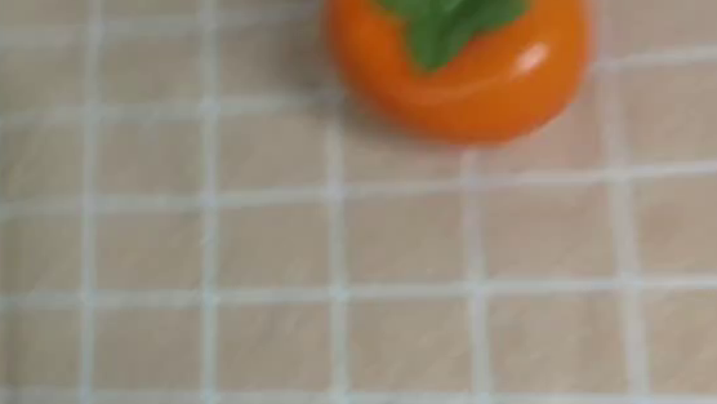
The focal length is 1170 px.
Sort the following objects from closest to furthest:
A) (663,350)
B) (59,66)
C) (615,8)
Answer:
(663,350) → (615,8) → (59,66)

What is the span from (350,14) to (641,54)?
0.10 metres

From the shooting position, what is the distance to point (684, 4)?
422 mm

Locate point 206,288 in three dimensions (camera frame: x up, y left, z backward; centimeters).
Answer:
(-3.2, 5.6, -42.7)

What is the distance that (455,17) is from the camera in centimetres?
37.8

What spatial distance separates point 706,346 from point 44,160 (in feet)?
0.83

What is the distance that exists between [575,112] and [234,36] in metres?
0.13

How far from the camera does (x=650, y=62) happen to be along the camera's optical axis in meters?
0.42

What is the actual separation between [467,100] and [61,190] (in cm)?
17.1

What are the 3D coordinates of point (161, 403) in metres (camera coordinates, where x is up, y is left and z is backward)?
(-0.073, 0.071, -0.417)

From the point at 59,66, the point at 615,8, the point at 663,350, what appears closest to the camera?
the point at 663,350

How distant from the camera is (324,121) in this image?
43.9 cm

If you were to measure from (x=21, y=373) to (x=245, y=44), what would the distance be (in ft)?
0.51

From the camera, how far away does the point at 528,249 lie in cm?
40.4

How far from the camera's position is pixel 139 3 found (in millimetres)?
476

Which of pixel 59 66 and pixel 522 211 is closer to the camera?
pixel 522 211

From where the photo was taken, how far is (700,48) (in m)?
0.41

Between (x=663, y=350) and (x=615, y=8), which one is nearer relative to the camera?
(x=663, y=350)

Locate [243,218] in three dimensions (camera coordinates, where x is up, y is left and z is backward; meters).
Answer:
(-0.006, 0.043, -0.433)

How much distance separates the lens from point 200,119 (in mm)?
451

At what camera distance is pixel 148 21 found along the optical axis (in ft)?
1.55

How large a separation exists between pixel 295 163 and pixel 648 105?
123 mm
